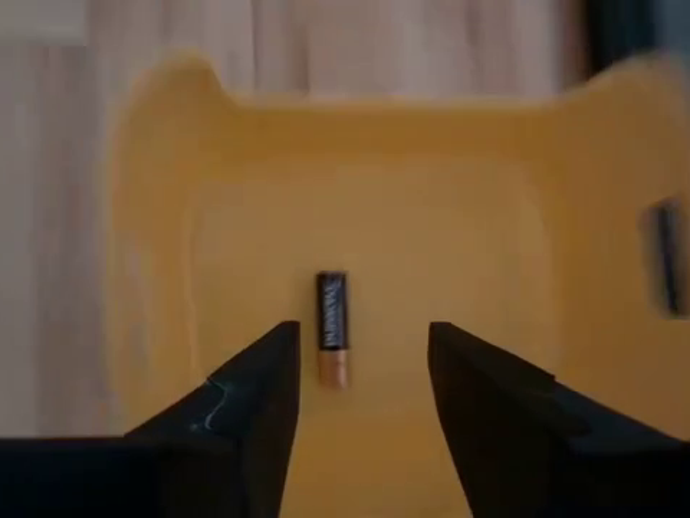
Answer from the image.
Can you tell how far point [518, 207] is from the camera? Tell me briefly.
24.0 centimetres or so.
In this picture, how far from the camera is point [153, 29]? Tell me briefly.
Roughly 20.9 centimetres from the viewpoint.
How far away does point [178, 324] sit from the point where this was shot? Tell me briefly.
I'd estimate 19.8 centimetres.
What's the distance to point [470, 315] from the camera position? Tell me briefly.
23.1 centimetres.
